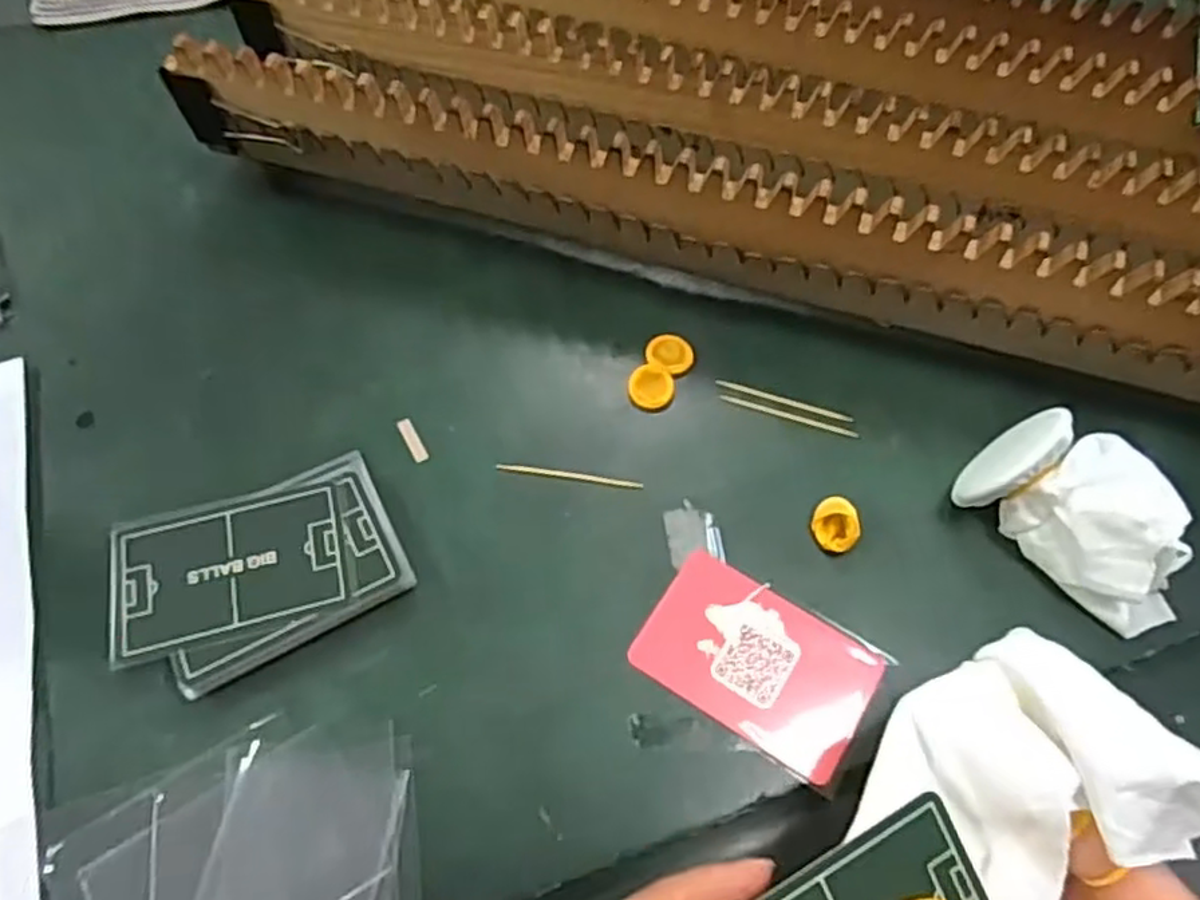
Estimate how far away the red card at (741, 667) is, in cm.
31.6
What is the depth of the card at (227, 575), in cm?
31.6
